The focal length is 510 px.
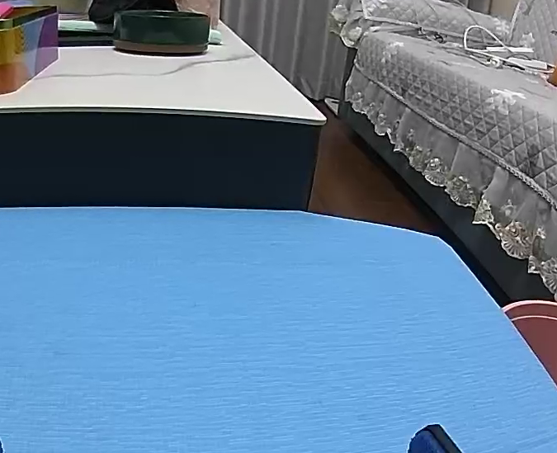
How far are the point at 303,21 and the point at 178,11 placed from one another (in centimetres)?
149.7

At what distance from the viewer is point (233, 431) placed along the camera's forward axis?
25.3 centimetres

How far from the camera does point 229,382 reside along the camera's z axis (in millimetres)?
286

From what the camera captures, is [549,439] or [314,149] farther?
[314,149]

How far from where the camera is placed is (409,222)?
1.287 meters

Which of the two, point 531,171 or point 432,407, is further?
point 531,171

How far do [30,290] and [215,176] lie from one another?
0.638 ft

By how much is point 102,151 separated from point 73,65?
0.221 m

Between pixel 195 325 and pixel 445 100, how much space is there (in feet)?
3.354

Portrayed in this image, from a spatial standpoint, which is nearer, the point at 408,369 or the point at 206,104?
the point at 408,369

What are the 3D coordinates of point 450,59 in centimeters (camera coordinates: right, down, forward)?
(46.9, -45.2, 126.4)

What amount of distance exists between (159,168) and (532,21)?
184.4 cm

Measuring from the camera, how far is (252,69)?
0.645m

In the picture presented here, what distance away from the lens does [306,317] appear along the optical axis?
0.353m

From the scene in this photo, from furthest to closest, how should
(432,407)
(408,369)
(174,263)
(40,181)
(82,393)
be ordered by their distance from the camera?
1. (40,181)
2. (174,263)
3. (408,369)
4. (432,407)
5. (82,393)

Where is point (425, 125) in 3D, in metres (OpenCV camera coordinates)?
(0.379, -0.262, 1.253)

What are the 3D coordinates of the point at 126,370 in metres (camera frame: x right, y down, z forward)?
(-0.088, 0.084, 0.279)

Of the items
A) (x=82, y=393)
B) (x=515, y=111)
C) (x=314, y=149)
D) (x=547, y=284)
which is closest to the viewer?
(x=82, y=393)

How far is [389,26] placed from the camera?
1694 mm

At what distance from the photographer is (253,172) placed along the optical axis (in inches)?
18.04

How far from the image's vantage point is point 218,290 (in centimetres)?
36.5

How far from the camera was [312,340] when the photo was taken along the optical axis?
1.088ft

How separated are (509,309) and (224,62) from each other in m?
0.478
